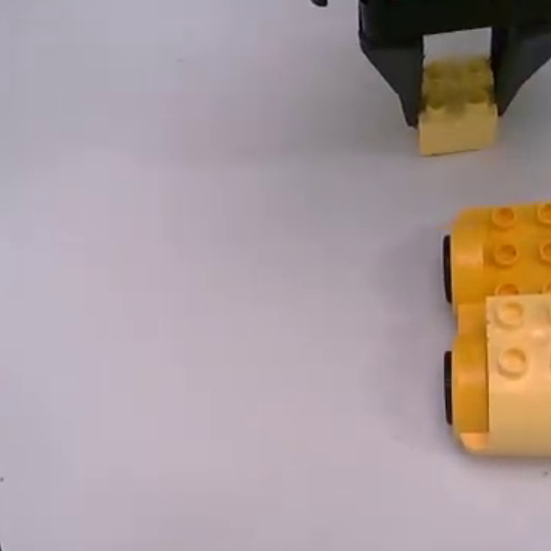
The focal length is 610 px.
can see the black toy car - false
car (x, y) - column 539, row 331
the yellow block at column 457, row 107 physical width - 1.1 inches
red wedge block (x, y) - not found
